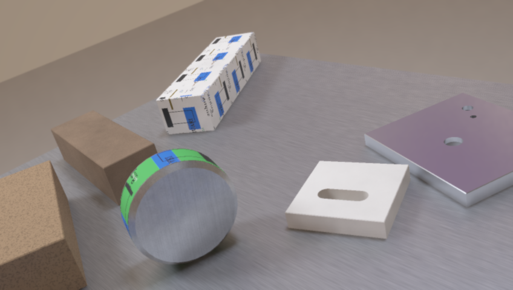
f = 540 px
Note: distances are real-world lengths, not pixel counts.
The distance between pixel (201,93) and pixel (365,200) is 268 millimeters.
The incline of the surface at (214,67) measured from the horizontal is 0°.
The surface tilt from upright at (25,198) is 90°.
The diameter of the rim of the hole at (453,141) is 16 millimeters.
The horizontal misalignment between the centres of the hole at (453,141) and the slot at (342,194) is 117 millimeters.
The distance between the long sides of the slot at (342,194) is 14 millimeters.
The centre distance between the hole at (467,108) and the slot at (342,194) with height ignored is 174 millimeters.
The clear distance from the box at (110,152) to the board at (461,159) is 201 millimeters.
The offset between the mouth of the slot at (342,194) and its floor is 10 millimeters.
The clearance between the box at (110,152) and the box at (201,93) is 54 millimeters.
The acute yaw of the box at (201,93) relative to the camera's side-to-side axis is 75°.
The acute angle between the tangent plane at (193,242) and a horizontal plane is 90°.
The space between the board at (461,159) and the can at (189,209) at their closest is 150 millimeters.
